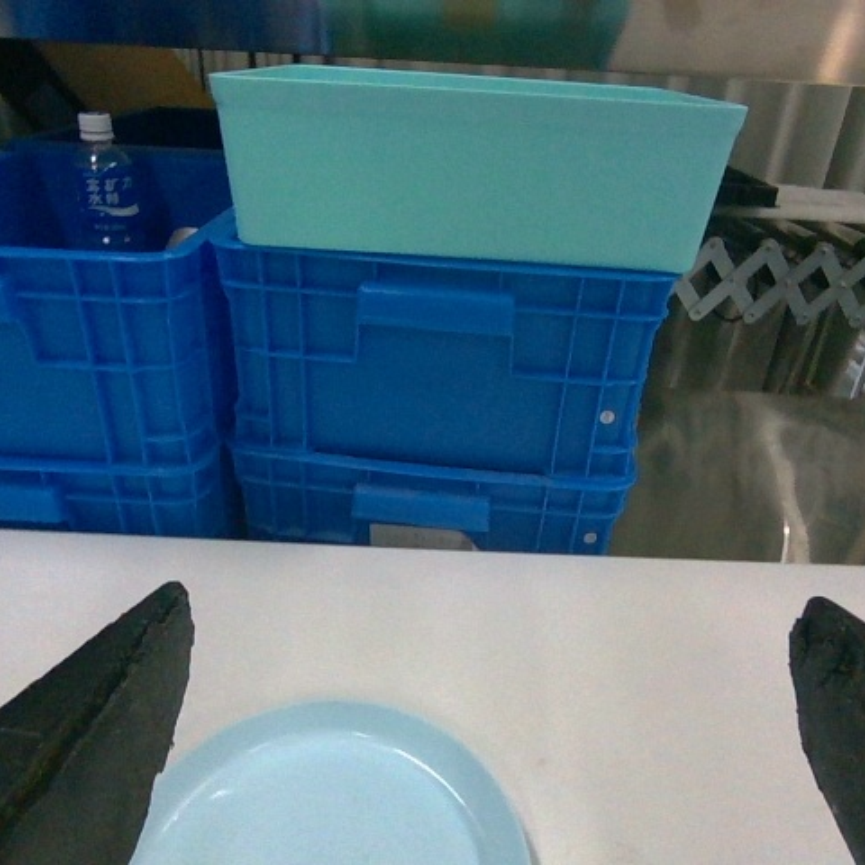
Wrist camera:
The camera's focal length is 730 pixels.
[INFO] remaining TCP advance to the blue tray at (332, 792): 14.4 centimeters.
[INFO] claw alignment to the blue tray at (332, 792): 5.8 centimeters left, then 25.3 centimeters down.
